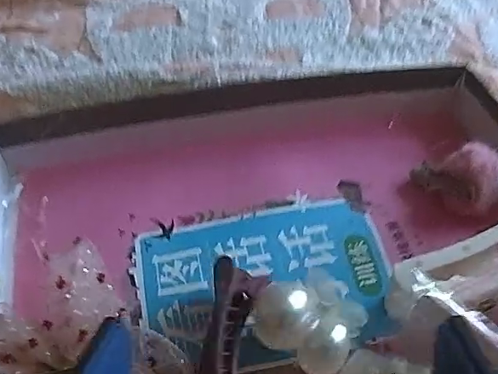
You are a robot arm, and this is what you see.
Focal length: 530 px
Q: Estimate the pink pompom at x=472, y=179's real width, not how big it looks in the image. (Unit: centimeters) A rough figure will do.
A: 4 centimetres.
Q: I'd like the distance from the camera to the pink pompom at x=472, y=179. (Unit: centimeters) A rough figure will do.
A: 26 centimetres.
